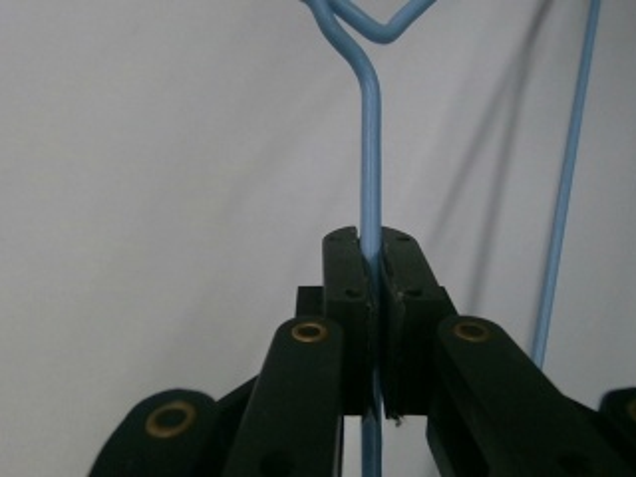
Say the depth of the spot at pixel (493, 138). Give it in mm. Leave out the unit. 199
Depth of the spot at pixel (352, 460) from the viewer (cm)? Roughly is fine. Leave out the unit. 16
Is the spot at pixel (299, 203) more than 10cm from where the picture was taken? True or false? true
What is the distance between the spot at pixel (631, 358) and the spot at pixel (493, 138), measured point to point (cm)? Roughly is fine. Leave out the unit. 11
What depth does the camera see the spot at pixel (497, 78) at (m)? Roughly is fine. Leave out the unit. 0.21
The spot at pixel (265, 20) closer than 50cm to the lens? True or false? true
